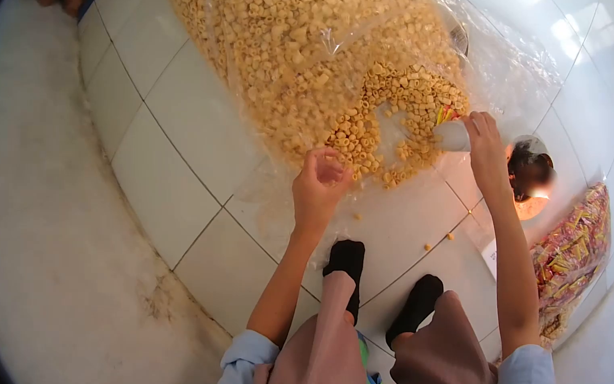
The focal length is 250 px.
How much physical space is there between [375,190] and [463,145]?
0.632 ft

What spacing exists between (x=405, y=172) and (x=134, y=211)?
2.372 feet

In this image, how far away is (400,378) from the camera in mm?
298

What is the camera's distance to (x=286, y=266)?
337 millimetres

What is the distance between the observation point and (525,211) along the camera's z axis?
1.325 feet

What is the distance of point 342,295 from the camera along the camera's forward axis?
0.930 feet

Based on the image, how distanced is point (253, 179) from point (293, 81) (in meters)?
0.180

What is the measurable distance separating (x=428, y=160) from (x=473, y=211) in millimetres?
166

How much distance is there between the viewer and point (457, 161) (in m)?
0.408

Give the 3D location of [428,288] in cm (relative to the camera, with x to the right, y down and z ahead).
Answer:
(27.4, 22.6, 48.4)

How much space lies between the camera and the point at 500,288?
0.820 feet

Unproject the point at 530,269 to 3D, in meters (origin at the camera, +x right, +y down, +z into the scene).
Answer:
(0.276, 0.103, 0.202)

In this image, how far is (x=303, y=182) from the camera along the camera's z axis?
33.5 cm

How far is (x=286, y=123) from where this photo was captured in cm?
40.6

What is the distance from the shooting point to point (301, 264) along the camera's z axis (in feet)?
1.116

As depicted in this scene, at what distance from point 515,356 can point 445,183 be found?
35.8 centimetres

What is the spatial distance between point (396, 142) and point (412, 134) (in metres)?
0.037

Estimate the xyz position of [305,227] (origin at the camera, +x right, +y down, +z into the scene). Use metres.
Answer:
(-0.002, 0.050, 0.342)
